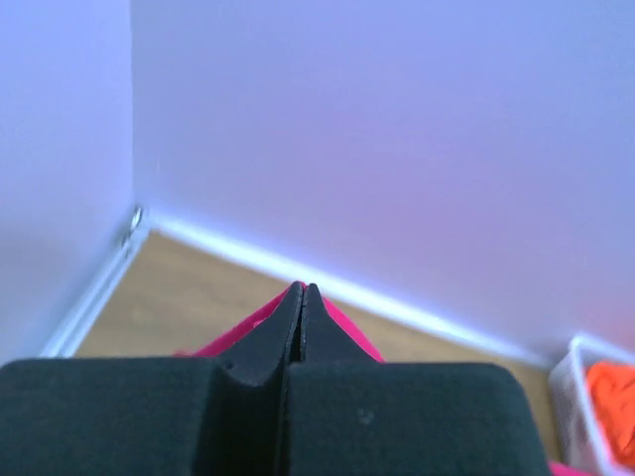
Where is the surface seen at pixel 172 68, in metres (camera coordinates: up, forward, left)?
(0.220, 0.488, 0.187)

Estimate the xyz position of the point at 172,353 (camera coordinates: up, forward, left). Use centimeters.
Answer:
(-16.2, 56.7, 21.7)

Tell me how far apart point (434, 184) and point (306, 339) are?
1.637ft

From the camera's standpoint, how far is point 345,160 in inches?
21.46

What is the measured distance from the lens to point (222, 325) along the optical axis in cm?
61.9

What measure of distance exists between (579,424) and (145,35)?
0.90 m

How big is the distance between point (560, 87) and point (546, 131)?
54 millimetres

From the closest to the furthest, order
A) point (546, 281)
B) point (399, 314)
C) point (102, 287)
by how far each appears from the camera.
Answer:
point (102, 287), point (546, 281), point (399, 314)

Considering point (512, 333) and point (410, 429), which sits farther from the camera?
point (512, 333)

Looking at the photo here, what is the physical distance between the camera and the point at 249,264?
704 millimetres

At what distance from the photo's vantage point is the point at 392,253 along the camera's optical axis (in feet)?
2.20

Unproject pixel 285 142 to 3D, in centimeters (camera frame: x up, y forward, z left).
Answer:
(14.0, 54.0, 4.8)

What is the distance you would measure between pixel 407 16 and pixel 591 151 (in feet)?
0.93

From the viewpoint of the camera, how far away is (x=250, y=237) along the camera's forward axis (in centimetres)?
70.4

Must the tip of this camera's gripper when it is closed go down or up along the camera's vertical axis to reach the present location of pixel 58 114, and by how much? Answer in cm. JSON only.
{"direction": "up", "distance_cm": 14.7}

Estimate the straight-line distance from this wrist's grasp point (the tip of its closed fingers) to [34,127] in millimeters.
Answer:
354

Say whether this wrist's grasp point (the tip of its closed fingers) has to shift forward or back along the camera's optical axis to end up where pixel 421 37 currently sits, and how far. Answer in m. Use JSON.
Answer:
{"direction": "forward", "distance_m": 0.260}

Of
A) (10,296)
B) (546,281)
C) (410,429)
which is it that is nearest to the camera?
(410,429)

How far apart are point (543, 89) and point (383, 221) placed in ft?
0.91

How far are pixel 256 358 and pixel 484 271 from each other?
65.5 cm

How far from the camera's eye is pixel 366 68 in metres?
0.45

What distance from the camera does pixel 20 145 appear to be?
347mm

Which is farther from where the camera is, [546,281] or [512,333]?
[512,333]

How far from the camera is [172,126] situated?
55.4 cm

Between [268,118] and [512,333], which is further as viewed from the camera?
[512,333]

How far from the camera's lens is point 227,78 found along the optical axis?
48.5cm

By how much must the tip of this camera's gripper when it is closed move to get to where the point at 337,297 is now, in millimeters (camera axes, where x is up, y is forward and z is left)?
(-83, 583, -40)
